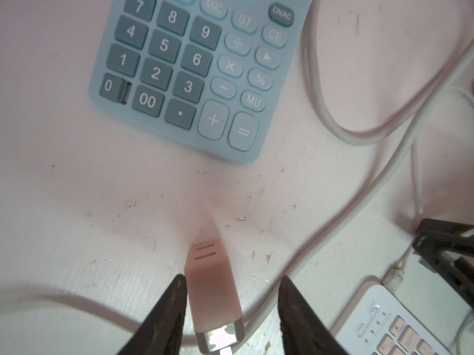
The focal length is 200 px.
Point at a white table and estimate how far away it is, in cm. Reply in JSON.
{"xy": [36, 200], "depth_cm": 13.0}
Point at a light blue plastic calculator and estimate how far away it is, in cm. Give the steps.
Position in the image: (190, 77)
Edges: (105, 27), (282, 84)
Size in the image = sqrt((282 - 105)^2 + (84 - 27)^2) = 186 px
Actual size ≈ 11.8 cm
Depth = focal length * actual size / size in the image = 200 * 11.8 / 186 = 12.7 cm
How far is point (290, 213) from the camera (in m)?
0.154
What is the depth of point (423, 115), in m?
0.171
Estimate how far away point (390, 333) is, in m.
0.162
